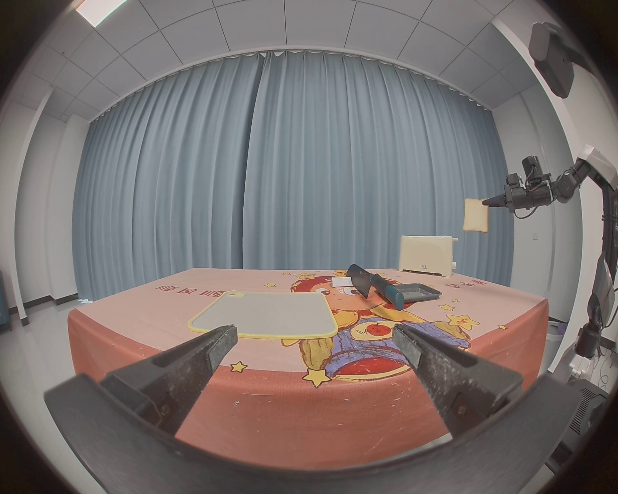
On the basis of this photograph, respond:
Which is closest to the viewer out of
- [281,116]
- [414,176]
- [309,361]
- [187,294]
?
[309,361]

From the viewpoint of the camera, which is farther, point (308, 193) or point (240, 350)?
point (308, 193)

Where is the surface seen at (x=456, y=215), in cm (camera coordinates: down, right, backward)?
(-29.7, 137.9, -125.2)

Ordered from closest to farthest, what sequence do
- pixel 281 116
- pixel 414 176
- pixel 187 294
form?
pixel 187 294, pixel 281 116, pixel 414 176

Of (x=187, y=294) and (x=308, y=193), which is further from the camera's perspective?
(x=308, y=193)

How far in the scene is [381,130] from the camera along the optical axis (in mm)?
1196

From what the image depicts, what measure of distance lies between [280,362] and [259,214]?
113.6 centimetres

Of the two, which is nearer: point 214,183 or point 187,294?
point 187,294

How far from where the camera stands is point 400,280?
533 millimetres

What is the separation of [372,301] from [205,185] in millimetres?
1376

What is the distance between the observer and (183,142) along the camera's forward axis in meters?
1.088

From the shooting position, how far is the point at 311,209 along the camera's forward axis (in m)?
1.200

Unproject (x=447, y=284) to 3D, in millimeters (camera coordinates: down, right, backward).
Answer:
(123, 453, -449)

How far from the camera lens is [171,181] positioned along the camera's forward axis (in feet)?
3.655

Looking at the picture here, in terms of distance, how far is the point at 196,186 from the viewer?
1.135 metres

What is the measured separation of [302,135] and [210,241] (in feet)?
3.481

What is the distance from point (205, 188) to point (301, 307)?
1272mm

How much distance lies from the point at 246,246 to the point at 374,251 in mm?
958

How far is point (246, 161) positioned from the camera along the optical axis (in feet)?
3.743

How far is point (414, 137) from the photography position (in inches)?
47.06

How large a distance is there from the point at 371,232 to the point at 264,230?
80.8 cm

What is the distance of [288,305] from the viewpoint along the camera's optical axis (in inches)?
13.60

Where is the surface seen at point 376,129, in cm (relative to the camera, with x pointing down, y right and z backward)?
(-99.3, 55.6, -118.0)
